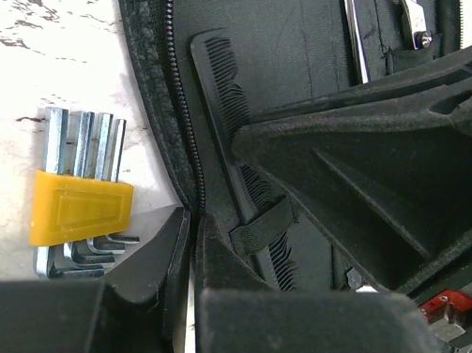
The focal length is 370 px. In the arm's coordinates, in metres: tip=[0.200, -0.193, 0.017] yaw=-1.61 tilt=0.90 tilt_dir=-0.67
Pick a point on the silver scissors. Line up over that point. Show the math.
Silver scissors: pixel (417, 34)
Going straight down, the gripper lands at: (186, 220)
Offset right in the image ≈ 0.155 m
Offset up in the image ≈ 0.088 m
Image right, in the arm's axes = (cos(yaw), sin(yaw)) = (cos(-1.61), sin(-1.61)) = (-0.039, -0.999)
Image up, in the arm's axes = (-sin(yaw), cos(yaw)) = (0.999, -0.039)
Move = offset right × image right + offset up × image up = 0.155 × (-0.039, -0.999) + 0.088 × (0.999, -0.039) = (0.082, -0.158) m
Goal = tip + move = (0.200, -0.193) + (0.082, -0.158) = (0.282, -0.351) m
Length of the move = √(0.082² + (-0.158)²) = 0.178 m
Lined up to begin with (within 0.02 m)? 0.178 ≥ 0.02, so no
